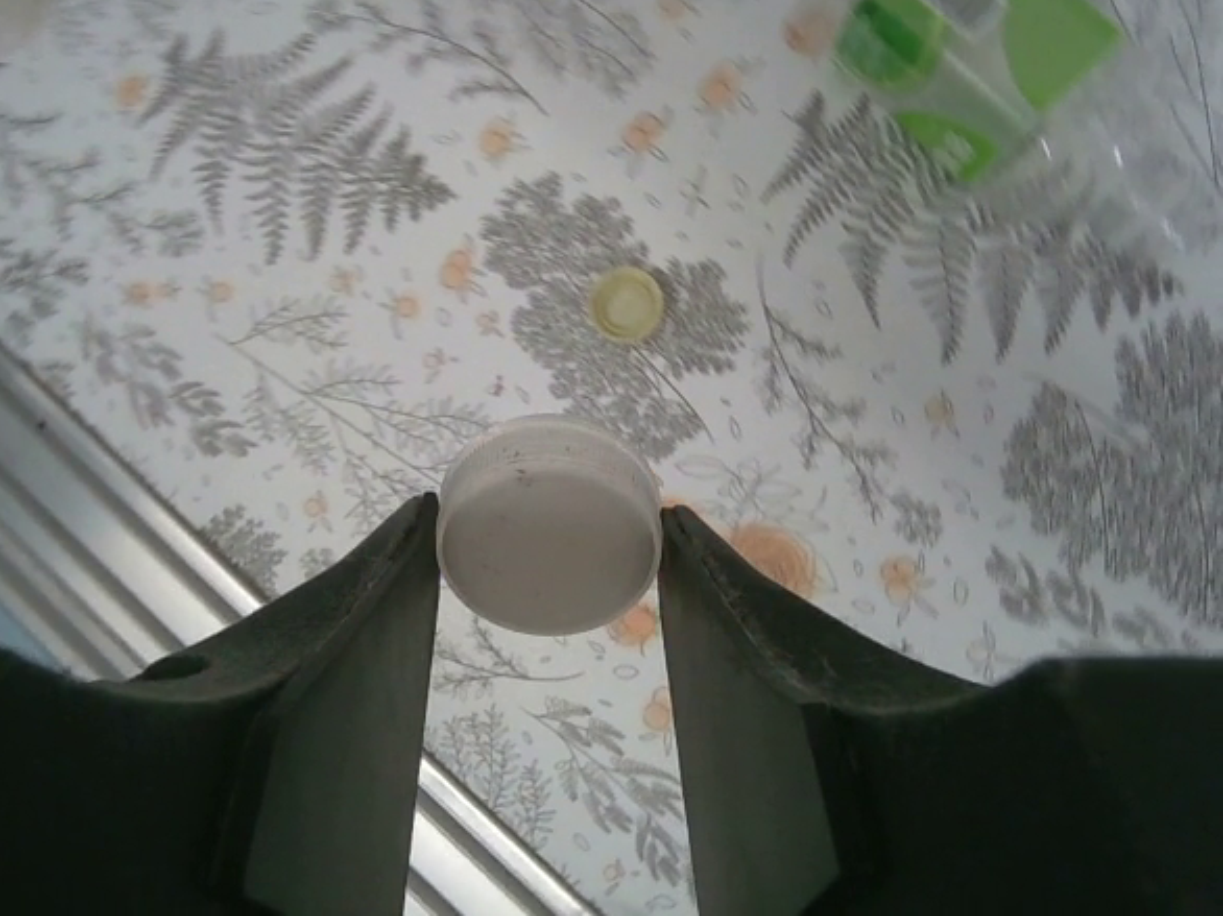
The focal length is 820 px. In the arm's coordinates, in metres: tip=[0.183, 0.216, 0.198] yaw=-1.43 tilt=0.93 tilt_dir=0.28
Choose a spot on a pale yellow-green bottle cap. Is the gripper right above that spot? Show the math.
Pale yellow-green bottle cap: pixel (627, 305)
Where the gripper would land: (549, 517)
Gap right in the picture ≈ -0.005 m, after correcting for the viewing angle (in raw pixels, the point is right of the landing spot)
Gap up in the picture ≈ 0.072 m
Picture right, in the arm's axes = (cos(yaw), sin(yaw)) = (cos(-1.43), sin(-1.43)) = (0.140, -0.990)
Picture up, in the arm's axes = (-sin(yaw), cos(yaw)) = (0.990, 0.140)
Move = gap right × picture right + gap up × picture up = -0.005 × (0.140, -0.990) + 0.072 × (0.990, 0.140) = (0.071, 0.015) m
New position = tip + move = (0.183, 0.216) + (0.071, 0.015) = (0.254, 0.231) m
Length of the move = √(0.071² + 0.015²) = 0.073 m
Lined up (within 0.02 m)? 0.073 ≥ 0.02, so no
